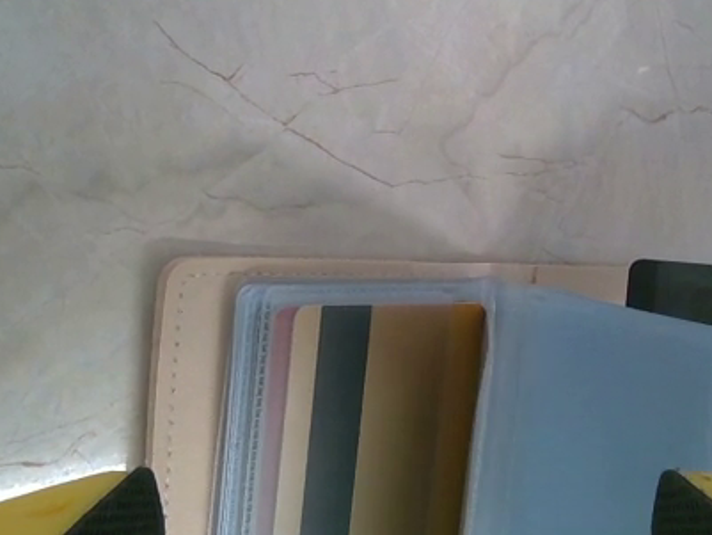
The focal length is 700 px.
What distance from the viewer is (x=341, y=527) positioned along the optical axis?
0.15 m

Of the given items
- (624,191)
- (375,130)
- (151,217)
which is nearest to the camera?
(151,217)

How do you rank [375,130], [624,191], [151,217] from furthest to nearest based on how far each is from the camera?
[624,191] > [375,130] > [151,217]

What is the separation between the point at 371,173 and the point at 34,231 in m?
0.07

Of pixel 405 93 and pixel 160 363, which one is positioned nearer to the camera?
pixel 160 363

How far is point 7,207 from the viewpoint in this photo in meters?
0.11

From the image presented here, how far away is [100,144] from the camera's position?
0.12 m

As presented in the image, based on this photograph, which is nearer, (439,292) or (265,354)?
(265,354)

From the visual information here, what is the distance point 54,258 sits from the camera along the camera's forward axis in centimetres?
12.0

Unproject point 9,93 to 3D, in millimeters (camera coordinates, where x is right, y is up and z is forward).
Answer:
(-54, 27, 112)

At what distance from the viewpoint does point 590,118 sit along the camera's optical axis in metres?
0.20

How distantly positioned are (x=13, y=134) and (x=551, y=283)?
140 millimetres

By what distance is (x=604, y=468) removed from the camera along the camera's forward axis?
0.493 feet

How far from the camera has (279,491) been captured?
148 millimetres

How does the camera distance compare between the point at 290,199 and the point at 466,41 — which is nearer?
the point at 290,199

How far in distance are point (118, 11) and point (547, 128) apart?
4.50 inches

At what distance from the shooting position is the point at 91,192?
4.78 inches

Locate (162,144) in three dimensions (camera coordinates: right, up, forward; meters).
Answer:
(-0.035, 0.022, 0.127)

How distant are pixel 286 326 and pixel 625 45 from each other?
0.446 ft

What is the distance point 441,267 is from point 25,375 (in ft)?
0.30

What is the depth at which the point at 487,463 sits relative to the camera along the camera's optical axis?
0.17m

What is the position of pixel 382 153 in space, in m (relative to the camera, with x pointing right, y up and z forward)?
(0.006, 0.025, 0.156)
